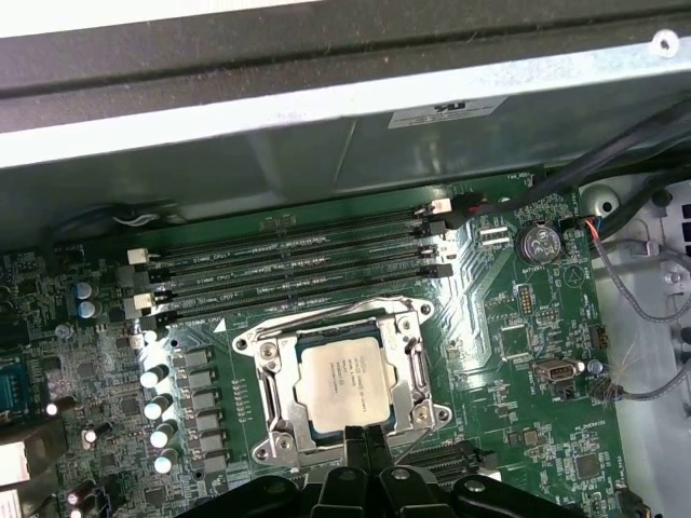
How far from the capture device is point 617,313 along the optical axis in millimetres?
246

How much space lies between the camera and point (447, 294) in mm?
222

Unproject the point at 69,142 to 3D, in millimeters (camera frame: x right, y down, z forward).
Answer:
(-42, -18, 64)

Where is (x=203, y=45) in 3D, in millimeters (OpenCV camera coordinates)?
(-22, -33, 64)

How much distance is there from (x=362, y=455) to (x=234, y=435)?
0.346ft

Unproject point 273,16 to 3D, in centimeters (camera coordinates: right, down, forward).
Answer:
(-1.1, -3.8, 6.5)

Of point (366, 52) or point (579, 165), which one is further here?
point (579, 165)

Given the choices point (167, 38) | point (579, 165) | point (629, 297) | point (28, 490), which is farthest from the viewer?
point (629, 297)

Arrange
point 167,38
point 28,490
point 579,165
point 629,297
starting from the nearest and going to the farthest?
point 167,38 → point 579,165 → point 28,490 → point 629,297

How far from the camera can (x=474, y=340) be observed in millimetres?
223

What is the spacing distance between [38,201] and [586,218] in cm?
23.4

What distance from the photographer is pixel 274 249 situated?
8.38 inches

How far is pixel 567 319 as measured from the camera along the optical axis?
22.9 centimetres

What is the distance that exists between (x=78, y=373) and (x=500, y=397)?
0.212 metres

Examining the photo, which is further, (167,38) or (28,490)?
(28,490)

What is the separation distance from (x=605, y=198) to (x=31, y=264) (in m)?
0.307

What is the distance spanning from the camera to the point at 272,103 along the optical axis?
67 mm

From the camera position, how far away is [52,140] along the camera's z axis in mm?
64

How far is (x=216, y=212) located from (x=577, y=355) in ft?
0.667

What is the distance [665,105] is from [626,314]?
0.146 m

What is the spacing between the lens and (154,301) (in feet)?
0.643

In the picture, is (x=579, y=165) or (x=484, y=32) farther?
(x=579, y=165)

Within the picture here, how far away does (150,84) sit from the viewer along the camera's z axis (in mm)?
64
